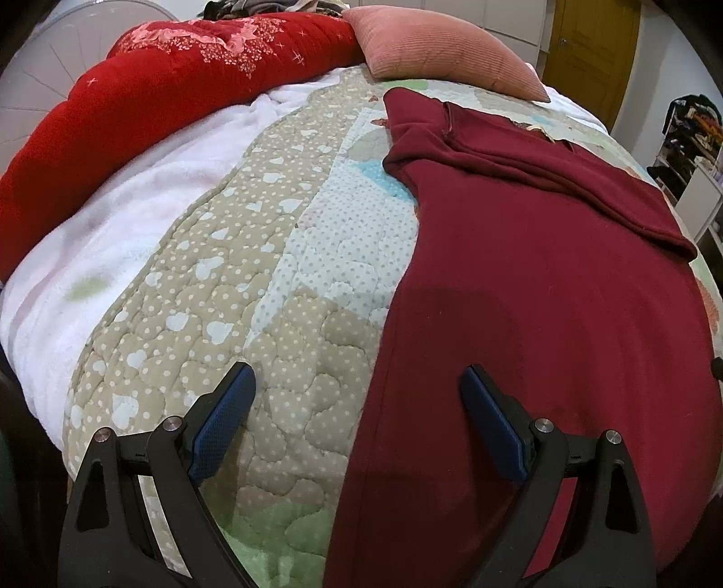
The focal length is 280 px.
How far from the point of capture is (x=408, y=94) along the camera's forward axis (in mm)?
237

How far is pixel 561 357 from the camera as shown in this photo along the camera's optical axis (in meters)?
0.107

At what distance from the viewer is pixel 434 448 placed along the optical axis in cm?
9.0

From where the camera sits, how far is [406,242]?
158mm

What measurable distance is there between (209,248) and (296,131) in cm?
17.8

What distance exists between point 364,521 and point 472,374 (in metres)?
0.069

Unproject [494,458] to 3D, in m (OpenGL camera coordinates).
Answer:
(0.045, -0.053, -0.072)

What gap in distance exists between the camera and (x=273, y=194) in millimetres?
186

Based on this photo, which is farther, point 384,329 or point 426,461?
point 384,329

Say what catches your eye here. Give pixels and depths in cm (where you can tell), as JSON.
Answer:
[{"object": "quilted bedspread", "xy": [253, 272], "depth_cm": 14.6}, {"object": "dark red sweater", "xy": [532, 290], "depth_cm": 13.0}, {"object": "pink cushion", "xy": [442, 50]}, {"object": "white fleece", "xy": [113, 217]}, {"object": "red flowered blanket", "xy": [181, 85]}]

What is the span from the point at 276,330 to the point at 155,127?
0.332m

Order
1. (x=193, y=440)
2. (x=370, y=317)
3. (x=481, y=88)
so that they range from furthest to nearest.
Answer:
(x=481, y=88), (x=370, y=317), (x=193, y=440)

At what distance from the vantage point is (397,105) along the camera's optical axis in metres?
0.234

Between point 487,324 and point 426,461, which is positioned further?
point 487,324

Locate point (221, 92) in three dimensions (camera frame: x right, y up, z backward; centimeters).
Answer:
(-19.5, 29.1, -28.4)

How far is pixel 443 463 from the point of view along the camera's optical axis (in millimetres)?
87

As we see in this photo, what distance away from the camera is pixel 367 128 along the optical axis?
26.5 centimetres

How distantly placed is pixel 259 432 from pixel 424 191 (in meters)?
0.167
